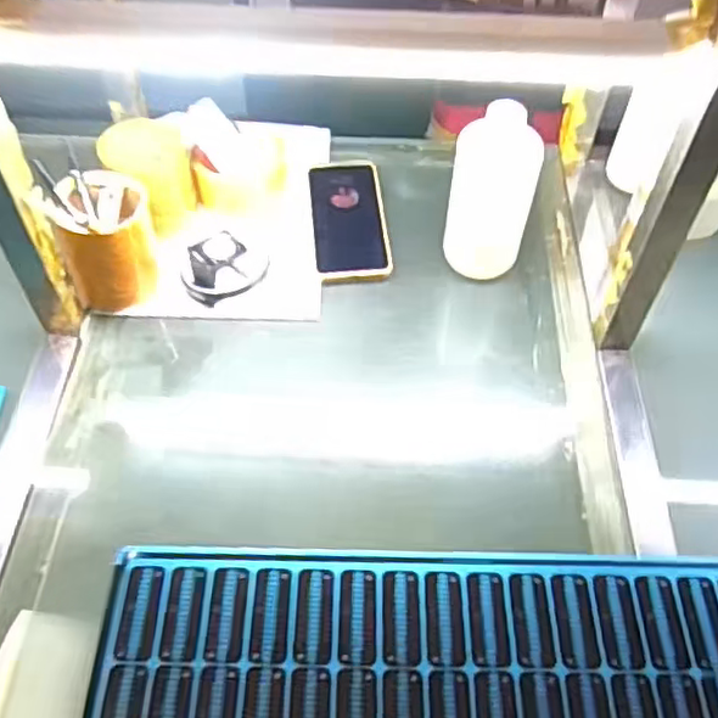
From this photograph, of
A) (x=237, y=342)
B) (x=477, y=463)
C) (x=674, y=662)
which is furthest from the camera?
(x=237, y=342)

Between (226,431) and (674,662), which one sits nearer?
(674,662)

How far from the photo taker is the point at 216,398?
0.64 meters

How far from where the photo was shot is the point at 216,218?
2.382ft

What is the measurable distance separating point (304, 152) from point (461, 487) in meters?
0.41

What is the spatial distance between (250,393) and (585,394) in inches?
11.64

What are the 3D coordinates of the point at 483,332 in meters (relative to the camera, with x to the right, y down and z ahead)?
(0.118, -0.025, 0.693)

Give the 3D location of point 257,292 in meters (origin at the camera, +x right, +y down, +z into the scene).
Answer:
(-0.097, -0.063, 0.699)

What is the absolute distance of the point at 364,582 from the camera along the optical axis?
35.3 cm

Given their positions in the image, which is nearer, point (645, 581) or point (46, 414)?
point (645, 581)

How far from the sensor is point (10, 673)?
1.651ft

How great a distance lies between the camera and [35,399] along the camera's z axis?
0.63m

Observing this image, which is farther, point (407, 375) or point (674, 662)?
point (407, 375)

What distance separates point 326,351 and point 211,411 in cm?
12.0

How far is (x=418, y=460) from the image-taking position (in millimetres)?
616

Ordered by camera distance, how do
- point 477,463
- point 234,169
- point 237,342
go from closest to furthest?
point 477,463, point 237,342, point 234,169

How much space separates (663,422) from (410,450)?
78.0 centimetres

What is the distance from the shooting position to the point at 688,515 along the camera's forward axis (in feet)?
3.46

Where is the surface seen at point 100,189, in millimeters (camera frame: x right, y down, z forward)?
(-233, -153, 660)

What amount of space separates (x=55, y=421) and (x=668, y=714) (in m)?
0.52

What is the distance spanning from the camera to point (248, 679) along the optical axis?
49.5 centimetres

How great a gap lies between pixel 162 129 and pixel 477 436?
0.42m

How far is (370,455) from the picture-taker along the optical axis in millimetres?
618
